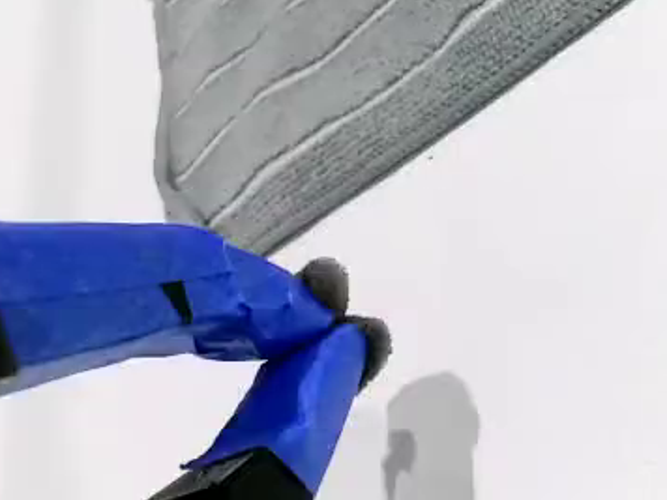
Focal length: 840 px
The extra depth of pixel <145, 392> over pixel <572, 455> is 2.7 inches.
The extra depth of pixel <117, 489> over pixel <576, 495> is 2.7 inches.
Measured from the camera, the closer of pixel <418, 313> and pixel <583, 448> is pixel <583, 448>.
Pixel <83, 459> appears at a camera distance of 7.2 inches.
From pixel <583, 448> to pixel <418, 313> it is 1.4 inches.
